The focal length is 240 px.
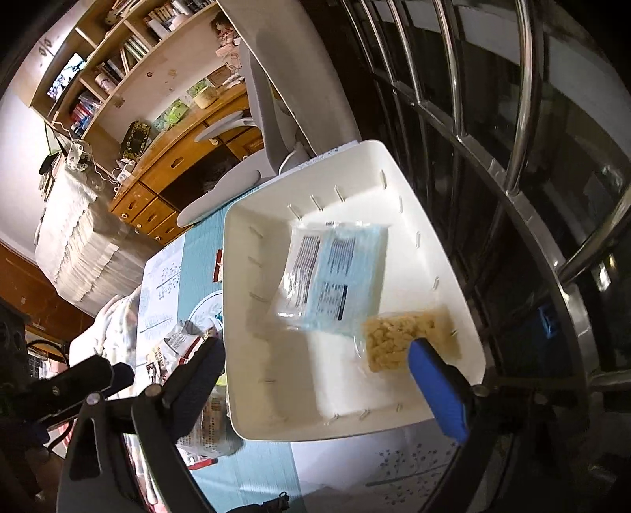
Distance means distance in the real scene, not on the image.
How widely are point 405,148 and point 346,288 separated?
46.3cm

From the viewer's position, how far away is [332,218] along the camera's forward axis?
1.170 ft

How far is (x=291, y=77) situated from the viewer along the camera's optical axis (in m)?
0.34

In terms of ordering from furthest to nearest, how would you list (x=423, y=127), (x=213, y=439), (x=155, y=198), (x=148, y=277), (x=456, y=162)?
(x=155, y=198) → (x=148, y=277) → (x=423, y=127) → (x=456, y=162) → (x=213, y=439)

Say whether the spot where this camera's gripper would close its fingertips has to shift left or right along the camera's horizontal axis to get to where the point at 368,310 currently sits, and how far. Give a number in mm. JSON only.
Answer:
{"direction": "right", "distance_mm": 60}

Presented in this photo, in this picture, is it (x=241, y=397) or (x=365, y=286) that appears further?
(x=365, y=286)

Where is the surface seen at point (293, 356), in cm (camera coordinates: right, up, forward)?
(-3.0, -11.0, 30.0)

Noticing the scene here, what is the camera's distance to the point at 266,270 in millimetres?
367

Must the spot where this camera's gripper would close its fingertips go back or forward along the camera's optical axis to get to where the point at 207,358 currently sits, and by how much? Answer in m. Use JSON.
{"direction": "back", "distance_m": 0.038}

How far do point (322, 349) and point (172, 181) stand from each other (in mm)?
1196

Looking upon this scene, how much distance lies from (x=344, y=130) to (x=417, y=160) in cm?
19.2

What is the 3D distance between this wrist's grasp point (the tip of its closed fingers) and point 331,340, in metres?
0.17

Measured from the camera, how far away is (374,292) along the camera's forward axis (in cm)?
28.2

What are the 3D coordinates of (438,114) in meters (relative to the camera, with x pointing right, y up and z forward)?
(0.189, 0.245, 0.280)

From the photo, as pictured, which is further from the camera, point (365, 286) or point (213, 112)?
point (213, 112)

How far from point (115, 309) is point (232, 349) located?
1.03 m

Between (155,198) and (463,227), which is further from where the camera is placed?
(155,198)

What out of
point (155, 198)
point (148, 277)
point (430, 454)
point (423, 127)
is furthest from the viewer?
point (155, 198)

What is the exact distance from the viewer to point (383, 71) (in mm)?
382

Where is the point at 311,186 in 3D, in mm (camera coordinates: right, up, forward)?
(-7, 121, 326)

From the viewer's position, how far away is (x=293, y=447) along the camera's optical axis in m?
0.25

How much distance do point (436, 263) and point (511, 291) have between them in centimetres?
18.7

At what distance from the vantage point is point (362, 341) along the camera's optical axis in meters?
0.27

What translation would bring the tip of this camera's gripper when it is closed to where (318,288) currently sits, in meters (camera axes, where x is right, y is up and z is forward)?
(0.001, 0.016, 0.158)

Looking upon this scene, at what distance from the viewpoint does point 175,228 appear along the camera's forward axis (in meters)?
1.31

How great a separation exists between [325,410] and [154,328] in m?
0.43

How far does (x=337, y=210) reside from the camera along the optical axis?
1.172ft
